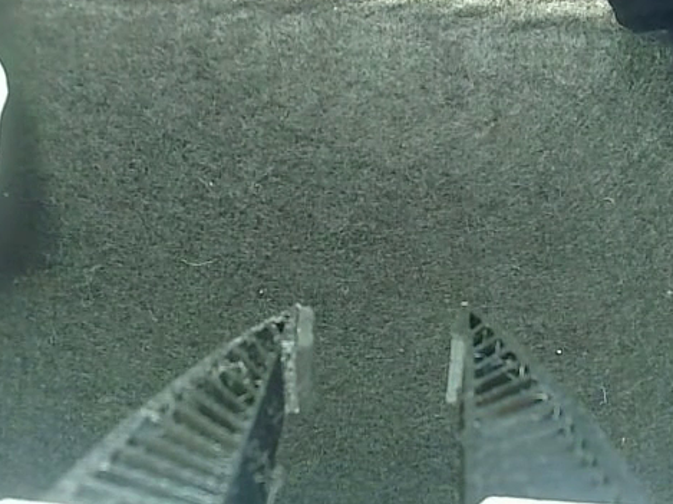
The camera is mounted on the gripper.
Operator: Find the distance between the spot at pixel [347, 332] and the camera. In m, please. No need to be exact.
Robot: 0.20 m
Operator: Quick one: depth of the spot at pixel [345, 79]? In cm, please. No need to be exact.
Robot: 19 cm
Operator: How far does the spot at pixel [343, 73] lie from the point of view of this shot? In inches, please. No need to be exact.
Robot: 8 in
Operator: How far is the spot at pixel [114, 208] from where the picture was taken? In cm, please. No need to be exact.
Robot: 20 cm
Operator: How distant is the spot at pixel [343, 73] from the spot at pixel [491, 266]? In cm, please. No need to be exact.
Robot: 7 cm
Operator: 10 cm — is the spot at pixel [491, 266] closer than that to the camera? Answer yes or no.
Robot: no
